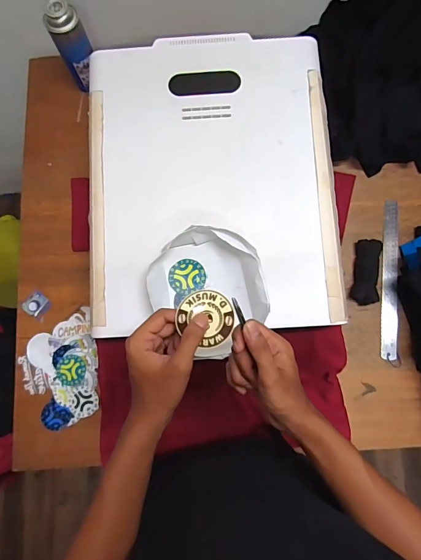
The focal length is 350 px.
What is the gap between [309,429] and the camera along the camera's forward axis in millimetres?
391

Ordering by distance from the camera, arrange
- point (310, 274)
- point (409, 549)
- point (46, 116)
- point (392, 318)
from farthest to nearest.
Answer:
point (46, 116)
point (392, 318)
point (310, 274)
point (409, 549)

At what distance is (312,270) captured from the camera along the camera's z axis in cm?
55.8

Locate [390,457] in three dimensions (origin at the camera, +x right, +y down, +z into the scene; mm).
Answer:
(698, 691, 1376)

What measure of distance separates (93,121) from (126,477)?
0.55 meters

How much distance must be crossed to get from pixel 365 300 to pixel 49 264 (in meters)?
0.64

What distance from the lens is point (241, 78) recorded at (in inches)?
23.84

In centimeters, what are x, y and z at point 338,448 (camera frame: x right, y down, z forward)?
(14.0, 18.4, 38.7)

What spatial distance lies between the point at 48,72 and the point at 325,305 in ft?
2.66

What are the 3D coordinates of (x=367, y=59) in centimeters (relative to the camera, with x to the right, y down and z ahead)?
(30.2, -42.5, 68.2)

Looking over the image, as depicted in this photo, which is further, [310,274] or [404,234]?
[404,234]

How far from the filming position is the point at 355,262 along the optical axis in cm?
72.0

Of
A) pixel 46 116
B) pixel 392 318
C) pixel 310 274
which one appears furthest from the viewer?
pixel 46 116

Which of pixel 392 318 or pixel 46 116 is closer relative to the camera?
pixel 392 318

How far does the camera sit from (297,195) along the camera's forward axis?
56.9 cm

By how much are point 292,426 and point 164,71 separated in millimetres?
589

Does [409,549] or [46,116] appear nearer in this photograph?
[409,549]

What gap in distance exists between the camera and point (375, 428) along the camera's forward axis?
2.189 feet

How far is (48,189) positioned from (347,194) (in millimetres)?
635

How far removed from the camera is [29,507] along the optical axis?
4.495 ft

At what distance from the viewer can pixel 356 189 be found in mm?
742

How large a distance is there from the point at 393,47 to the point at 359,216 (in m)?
0.32

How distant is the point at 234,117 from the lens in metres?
0.59
